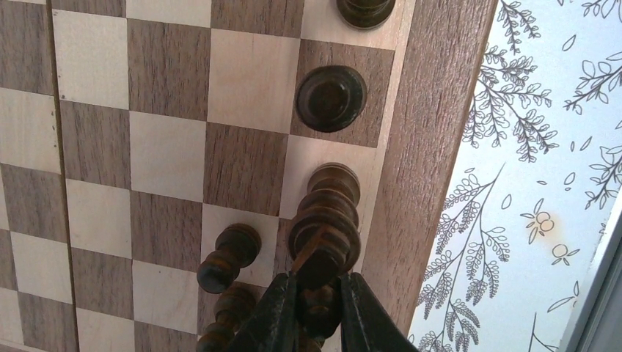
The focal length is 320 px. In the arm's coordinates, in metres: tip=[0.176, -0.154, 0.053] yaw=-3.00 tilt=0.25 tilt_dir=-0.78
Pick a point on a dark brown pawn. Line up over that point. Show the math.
Dark brown pawn: at (234, 307)
Where the gripper would land: (318, 289)
Offset right in the picture: about -0.034 m
Offset up in the picture: about -0.021 m
Picture right, in the arm's axes = (cos(yaw), sin(yaw)) = (cos(-3.00), sin(-3.00)) = (-0.990, -0.141)
Picture up, in the arm's axes = (-sin(yaw), cos(yaw)) = (0.141, -0.990)
Move = offset right * picture right + offset up * picture up = -0.034 * (-0.990, -0.141) + (-0.021) * (0.141, -0.990) = (0.031, 0.026) m
Goal = tip + move = (0.176, -0.154) + (0.031, 0.026) = (0.207, -0.128) m
Distance to move = sqrt(0.031^2 + 0.026^2) = 0.040 m
Lined up before the move (within 0.02 m)? 0.040 >= 0.02, so no
